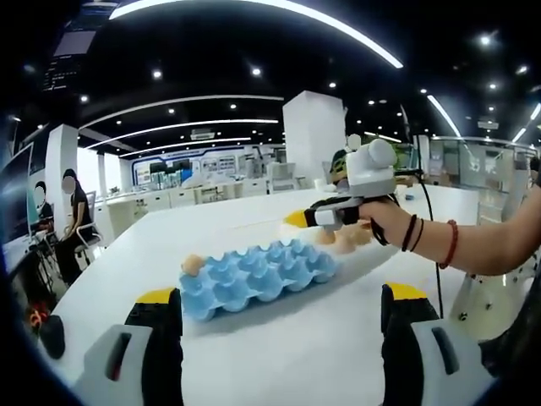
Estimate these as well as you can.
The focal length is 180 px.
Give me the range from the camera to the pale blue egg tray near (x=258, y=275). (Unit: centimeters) 25.2
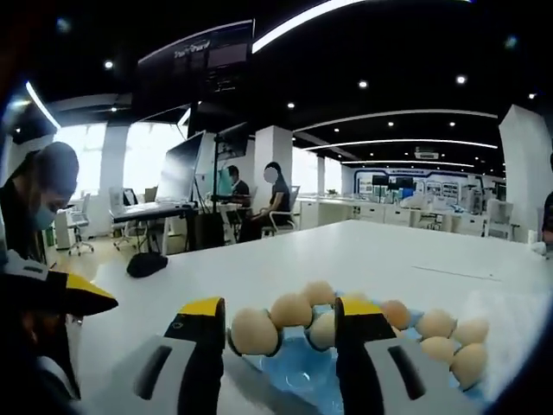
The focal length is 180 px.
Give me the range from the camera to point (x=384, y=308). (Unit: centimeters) 13.6
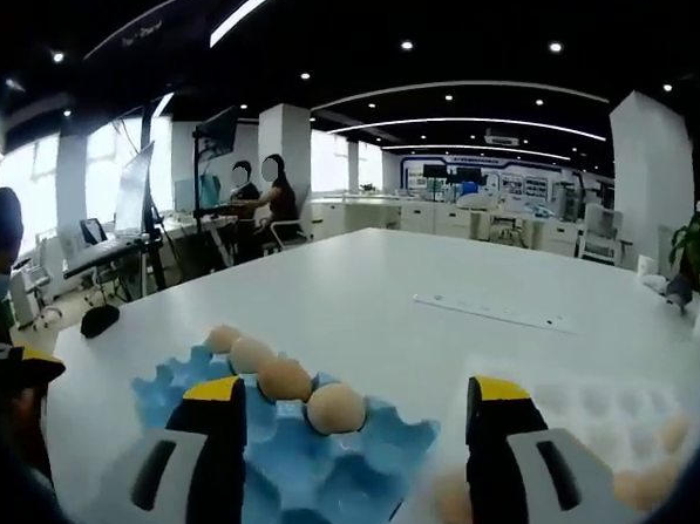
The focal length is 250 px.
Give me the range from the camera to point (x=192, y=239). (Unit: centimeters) 186.1
